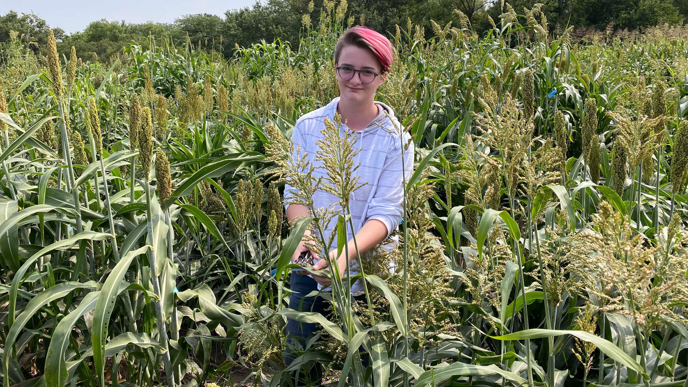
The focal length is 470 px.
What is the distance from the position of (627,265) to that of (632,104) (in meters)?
4.09

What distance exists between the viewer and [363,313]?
5.24 ft

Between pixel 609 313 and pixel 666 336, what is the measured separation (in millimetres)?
205

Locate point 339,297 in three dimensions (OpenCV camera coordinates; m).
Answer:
(-0.01, 0.27, 1.23)

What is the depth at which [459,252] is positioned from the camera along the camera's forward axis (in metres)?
2.36

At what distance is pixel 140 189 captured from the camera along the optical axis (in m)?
2.55

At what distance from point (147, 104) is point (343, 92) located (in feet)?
6.50

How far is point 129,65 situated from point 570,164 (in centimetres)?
747

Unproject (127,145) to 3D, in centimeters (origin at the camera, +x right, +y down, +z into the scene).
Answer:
(-147, -32, 321)

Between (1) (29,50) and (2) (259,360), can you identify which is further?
(1) (29,50)

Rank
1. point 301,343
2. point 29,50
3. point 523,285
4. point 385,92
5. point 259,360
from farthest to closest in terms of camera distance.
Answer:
1. point 29,50
2. point 385,92
3. point 301,343
4. point 259,360
5. point 523,285

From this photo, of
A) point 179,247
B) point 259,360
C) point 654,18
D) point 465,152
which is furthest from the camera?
point 654,18

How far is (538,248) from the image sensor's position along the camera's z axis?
1.16 metres

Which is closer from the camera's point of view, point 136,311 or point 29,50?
point 136,311

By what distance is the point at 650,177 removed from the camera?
5.69 feet

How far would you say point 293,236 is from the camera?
1138mm

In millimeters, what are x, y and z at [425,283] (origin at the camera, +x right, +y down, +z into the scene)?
(220, 242, 1268)

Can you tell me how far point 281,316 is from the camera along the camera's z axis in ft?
5.73

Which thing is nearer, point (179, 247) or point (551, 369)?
point (551, 369)

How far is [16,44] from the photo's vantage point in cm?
789

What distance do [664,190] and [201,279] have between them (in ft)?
8.40

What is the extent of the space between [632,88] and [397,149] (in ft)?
3.48

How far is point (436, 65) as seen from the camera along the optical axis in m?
5.31
